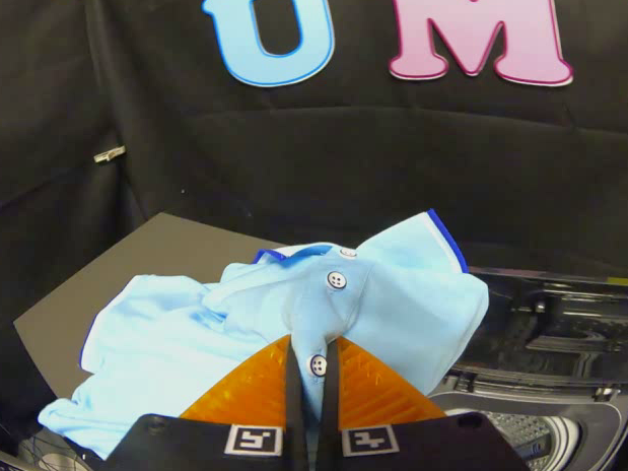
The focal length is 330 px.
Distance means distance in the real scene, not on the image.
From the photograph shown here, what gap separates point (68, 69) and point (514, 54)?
3.927ft

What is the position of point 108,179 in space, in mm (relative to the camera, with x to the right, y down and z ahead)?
(-686, -197, 940)

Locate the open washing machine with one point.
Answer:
(555, 424)

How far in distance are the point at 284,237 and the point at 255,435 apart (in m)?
0.947

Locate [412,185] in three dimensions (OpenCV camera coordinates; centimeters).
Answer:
(22.7, -13.0, 73.5)

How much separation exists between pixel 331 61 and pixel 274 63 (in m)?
0.136

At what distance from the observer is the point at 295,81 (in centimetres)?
66.7

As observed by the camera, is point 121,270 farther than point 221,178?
No

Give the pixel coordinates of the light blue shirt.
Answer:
[269,324]

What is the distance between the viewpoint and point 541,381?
345mm

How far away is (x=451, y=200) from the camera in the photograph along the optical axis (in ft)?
2.354

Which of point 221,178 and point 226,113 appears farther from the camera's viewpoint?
point 221,178

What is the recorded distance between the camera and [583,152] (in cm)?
50.0

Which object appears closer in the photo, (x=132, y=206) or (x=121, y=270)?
(x=121, y=270)

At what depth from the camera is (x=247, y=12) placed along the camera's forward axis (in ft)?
1.896

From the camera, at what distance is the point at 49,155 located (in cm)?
74.4

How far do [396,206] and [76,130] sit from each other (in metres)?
0.989

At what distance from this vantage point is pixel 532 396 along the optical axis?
34.4 centimetres

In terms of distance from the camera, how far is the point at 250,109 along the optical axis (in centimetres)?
75.7
